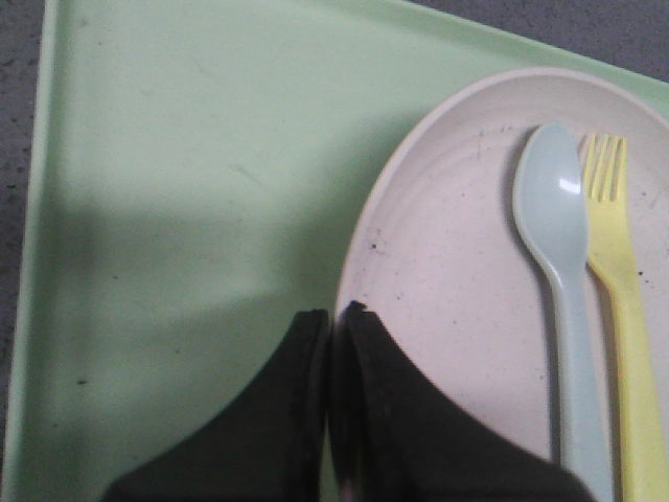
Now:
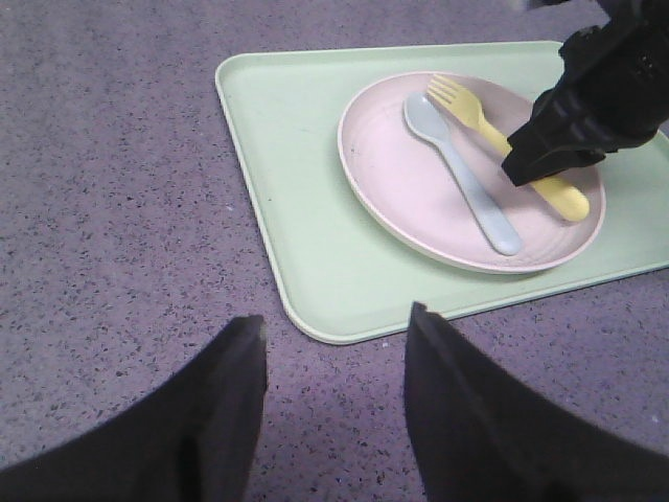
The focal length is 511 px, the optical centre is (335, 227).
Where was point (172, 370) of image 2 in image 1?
out of view
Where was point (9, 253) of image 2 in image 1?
out of view
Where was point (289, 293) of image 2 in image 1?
out of view
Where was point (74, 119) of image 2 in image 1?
out of view
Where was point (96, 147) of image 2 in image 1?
out of view
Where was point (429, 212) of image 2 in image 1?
hidden
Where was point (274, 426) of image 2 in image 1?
out of view
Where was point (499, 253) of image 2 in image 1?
out of view
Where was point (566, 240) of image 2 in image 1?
out of view
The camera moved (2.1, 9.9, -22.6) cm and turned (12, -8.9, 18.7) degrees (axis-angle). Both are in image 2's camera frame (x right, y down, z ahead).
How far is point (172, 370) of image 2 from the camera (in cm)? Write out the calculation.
Same point in image 1: out of view, so can't triangulate
Estimated depth ~ 27.0 cm
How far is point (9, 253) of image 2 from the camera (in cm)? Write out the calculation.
Same point in image 1: out of view, so can't triangulate
Estimated depth ~ 29.5 cm
